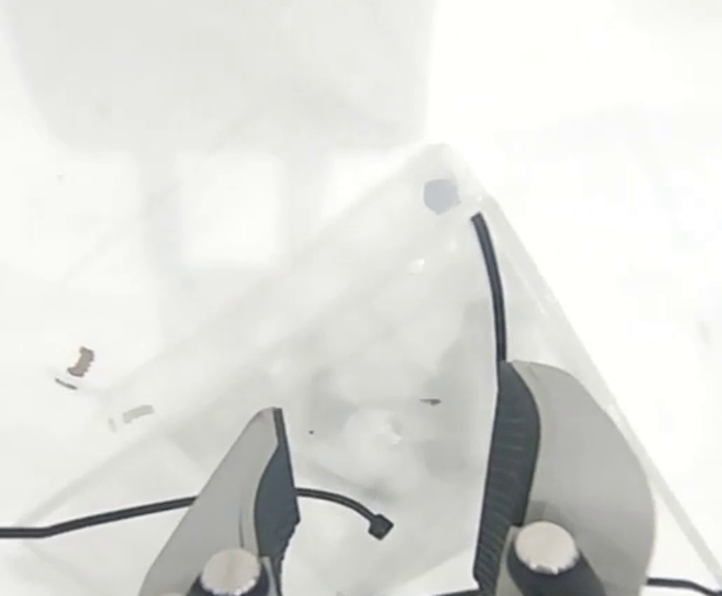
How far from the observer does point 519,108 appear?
0.12 metres

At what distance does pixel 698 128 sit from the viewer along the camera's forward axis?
4.63 inches

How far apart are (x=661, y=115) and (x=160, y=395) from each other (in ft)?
0.38

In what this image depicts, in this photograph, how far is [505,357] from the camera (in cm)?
13.4

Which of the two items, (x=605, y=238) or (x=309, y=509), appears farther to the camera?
(x=309, y=509)

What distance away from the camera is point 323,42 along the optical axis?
11.5cm

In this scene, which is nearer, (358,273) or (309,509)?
(358,273)

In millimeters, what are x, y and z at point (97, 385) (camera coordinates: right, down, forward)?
(-58, 21, 139)

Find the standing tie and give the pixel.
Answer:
[490,277]

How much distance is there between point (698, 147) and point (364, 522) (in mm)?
110

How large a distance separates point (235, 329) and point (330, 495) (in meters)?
0.05

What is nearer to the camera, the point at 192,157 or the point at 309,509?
the point at 192,157

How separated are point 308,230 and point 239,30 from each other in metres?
0.04

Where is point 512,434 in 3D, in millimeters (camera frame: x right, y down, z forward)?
(24, 23, 97)

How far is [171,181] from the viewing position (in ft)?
0.41

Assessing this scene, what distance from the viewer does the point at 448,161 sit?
0.12m

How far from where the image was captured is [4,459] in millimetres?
146

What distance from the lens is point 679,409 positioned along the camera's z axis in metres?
0.14
